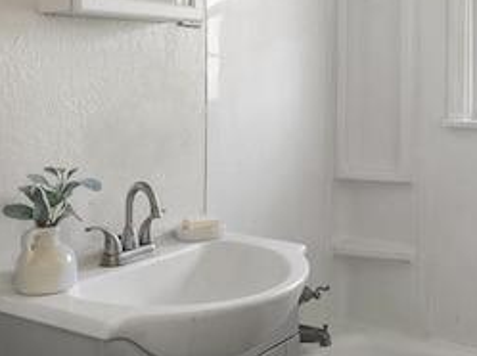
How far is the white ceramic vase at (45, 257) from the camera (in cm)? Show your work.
Endpoints: (45, 227), (45, 296)
True size: about 13.5 cm
Size in pixels = 296 - 227 = 69 px
Focal length: about 710 px
Depth = focal length * true size / size in pixels = 710 * 13.5 / 69 = 138.9 cm
